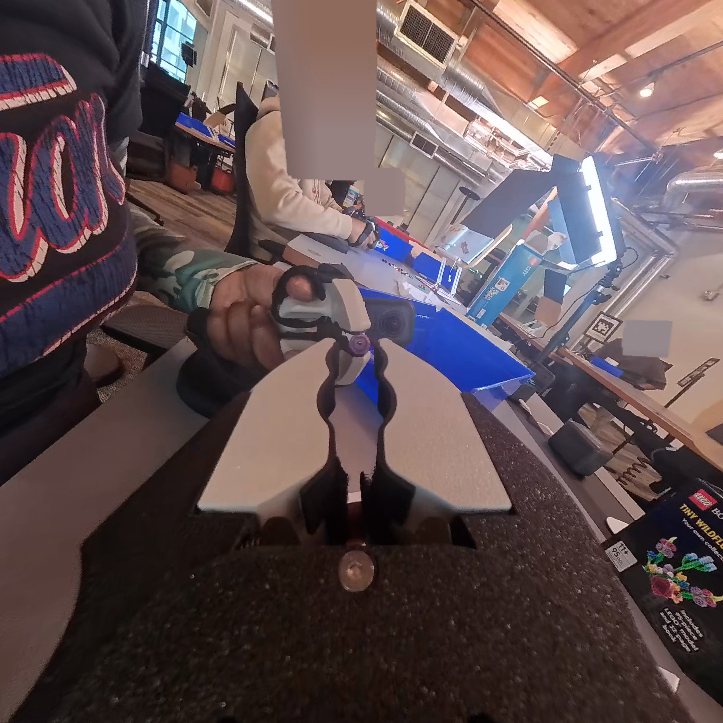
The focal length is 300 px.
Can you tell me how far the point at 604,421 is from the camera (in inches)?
91.21

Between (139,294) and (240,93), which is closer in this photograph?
(240,93)

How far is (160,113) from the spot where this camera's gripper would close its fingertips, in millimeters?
2856

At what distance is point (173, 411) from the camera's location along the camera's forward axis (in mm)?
236

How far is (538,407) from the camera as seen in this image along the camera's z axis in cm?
73.3

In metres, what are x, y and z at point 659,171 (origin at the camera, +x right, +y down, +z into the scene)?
(4.020, -2.554, 4.086)

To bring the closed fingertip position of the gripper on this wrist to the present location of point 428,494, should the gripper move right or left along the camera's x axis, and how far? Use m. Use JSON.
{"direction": "right", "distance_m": 0.016}

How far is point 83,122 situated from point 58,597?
246mm

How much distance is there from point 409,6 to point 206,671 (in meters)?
5.093

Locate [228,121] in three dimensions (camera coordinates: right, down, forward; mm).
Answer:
(-1721, -3113, 3933)

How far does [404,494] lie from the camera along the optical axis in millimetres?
69

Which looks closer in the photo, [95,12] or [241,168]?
[95,12]

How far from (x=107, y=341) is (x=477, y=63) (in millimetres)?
5467

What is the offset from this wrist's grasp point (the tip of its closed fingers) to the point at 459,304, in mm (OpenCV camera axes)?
(425, -237, 1168)

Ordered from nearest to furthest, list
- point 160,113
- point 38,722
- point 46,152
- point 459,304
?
1. point 38,722
2. point 46,152
3. point 459,304
4. point 160,113

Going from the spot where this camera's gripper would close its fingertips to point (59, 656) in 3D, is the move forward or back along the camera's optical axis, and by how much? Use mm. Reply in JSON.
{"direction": "back", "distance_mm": 101}

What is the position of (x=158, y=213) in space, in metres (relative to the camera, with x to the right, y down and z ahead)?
(-1.667, -1.213, 2.489)

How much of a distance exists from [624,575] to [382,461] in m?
0.434

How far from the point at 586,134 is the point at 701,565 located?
5.991m

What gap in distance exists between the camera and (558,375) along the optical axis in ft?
7.588

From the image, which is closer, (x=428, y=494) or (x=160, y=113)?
(x=428, y=494)

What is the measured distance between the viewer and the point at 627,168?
170.28 inches

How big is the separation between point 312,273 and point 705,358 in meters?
5.623

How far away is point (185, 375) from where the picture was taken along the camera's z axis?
0.253 metres

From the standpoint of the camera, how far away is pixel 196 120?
3.603 m

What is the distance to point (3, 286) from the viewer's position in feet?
0.486

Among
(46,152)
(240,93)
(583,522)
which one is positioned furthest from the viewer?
(240,93)
